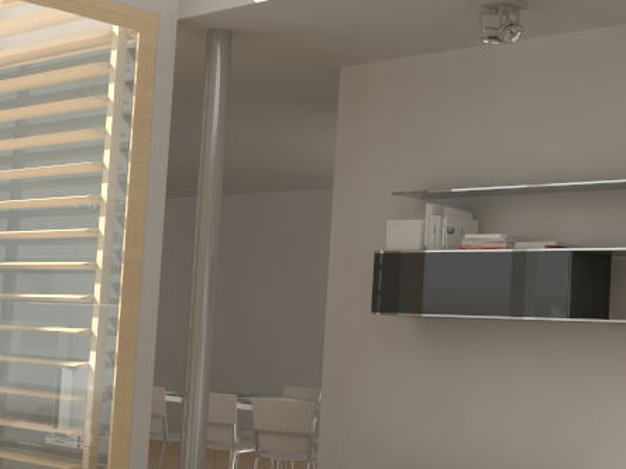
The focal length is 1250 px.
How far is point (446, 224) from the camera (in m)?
6.027
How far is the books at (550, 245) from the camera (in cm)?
559.0
